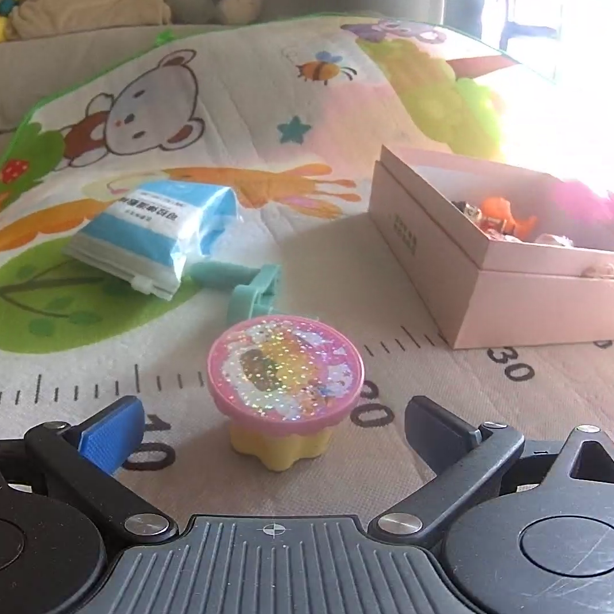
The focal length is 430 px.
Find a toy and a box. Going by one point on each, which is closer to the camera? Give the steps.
Toy: pixel (285, 378), depth: about 13.6 cm
Box: pixel (489, 293), depth: about 20.9 cm
Comparison: 13.6 < 20.9
Closer to the camera: toy
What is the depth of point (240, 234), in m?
0.34
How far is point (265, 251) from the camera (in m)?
0.31
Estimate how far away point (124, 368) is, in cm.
20.3
